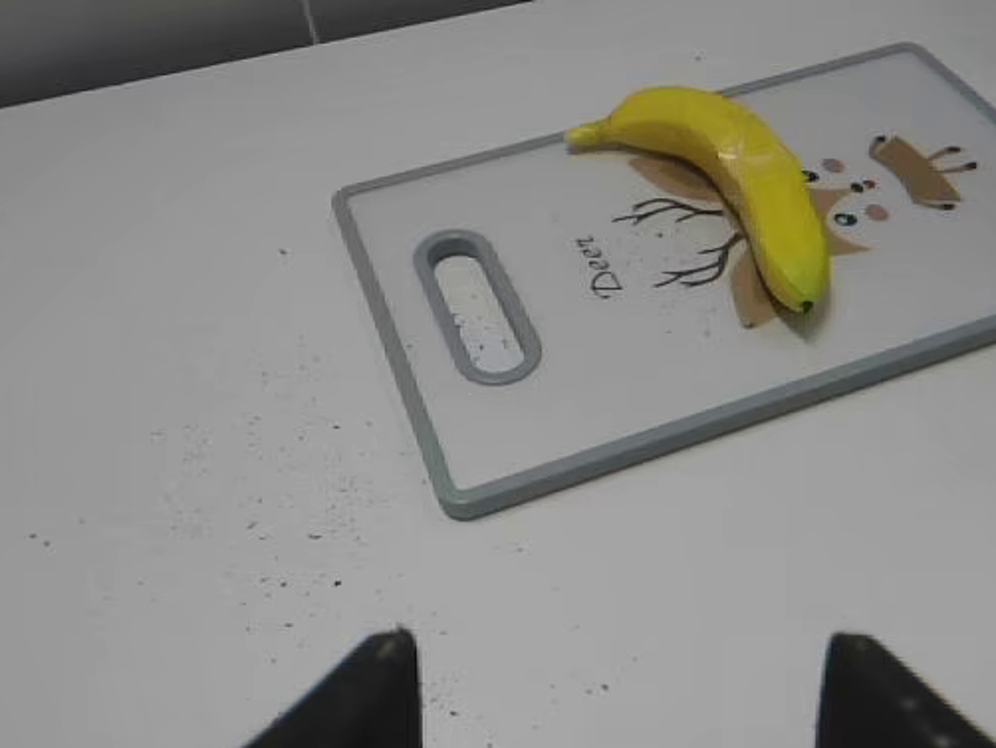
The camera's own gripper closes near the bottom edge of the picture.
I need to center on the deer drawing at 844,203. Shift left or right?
Right.
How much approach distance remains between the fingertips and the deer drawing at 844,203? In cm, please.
Approx. 42.0 cm.
